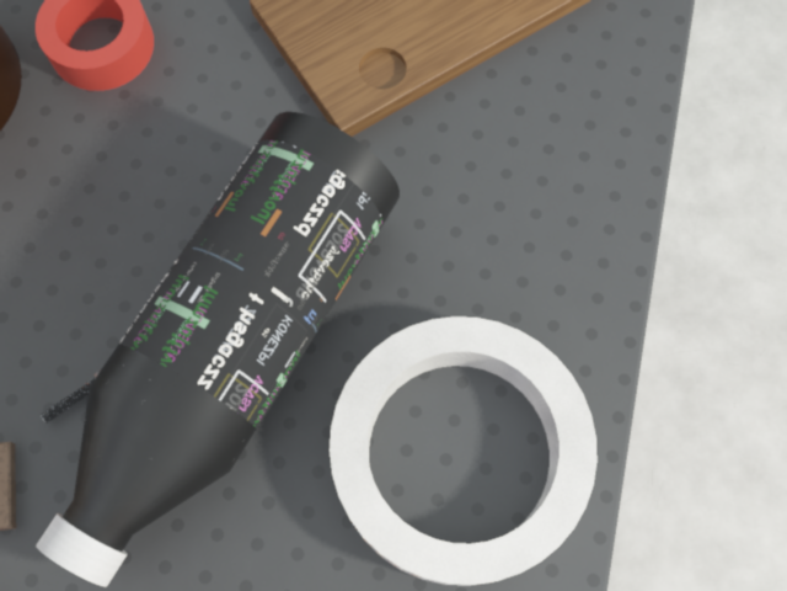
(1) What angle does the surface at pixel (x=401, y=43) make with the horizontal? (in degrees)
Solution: 0
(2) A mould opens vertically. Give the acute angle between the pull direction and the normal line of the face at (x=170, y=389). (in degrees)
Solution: 9
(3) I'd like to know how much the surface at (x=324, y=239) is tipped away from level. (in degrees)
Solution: 41
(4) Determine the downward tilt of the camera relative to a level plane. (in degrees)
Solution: 71
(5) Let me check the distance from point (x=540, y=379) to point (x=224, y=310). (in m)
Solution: 0.129
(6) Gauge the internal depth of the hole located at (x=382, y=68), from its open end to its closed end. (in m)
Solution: 0.005
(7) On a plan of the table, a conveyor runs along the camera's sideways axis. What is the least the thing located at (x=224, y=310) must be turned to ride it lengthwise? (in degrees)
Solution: 60
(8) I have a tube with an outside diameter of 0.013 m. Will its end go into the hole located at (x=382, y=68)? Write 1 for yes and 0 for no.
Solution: 1
